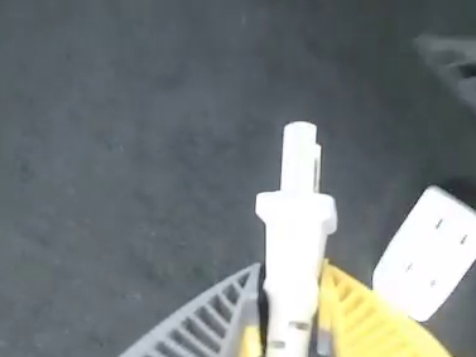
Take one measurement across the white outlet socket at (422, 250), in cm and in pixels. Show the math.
Actual span ≈ 3.3 cm
Edge pixels: (397, 233), (462, 277)
Span in the image = √((462 − 397)² + (277 − 233)²) = 78 px
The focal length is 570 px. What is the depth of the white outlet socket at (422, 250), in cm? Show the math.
Distance = focal length × actual span / span in the image = 570 × 3.3 / 78 = 24.1 cm
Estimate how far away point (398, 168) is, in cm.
25.4
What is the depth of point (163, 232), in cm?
27.9
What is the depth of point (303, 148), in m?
0.13
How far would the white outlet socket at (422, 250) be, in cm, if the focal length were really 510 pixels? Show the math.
Distance = focal length × actual span / span in the image = 510 × 3.3 / 78 = 21.6 cm
